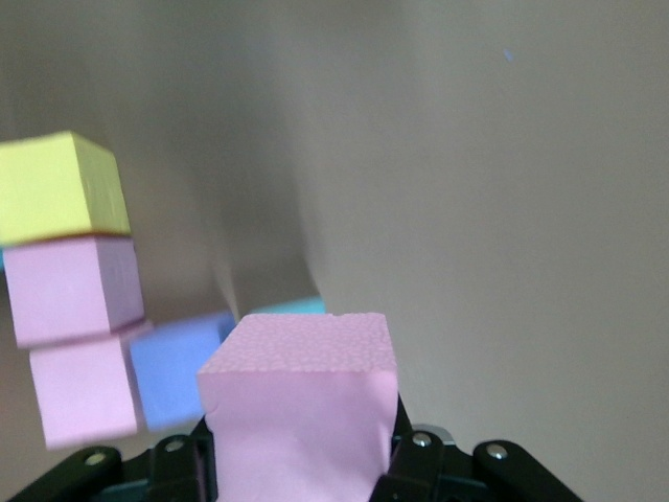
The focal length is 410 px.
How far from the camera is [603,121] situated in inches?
13.53

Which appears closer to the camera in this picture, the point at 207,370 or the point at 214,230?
the point at 207,370

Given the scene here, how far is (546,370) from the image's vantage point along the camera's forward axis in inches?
13.46

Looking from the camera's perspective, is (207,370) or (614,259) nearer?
(207,370)

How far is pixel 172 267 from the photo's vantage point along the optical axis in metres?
0.323

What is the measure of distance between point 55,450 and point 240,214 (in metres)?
0.238

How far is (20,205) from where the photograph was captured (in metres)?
0.259

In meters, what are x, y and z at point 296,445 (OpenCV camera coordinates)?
(-0.012, 0.056, 0.118)

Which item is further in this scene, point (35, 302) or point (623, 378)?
point (623, 378)

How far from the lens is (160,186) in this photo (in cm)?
32.3

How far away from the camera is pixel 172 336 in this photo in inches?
10.54

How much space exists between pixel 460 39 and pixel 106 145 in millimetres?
303

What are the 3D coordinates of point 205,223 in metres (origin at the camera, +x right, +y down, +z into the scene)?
(-0.106, -0.024, 0.325)

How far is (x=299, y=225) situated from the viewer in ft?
1.080

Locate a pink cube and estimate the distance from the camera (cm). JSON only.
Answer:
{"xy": [302, 403], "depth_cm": 11.6}

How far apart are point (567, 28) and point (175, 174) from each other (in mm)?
350

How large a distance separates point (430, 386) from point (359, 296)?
9.6 centimetres

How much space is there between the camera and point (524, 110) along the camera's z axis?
0.340m
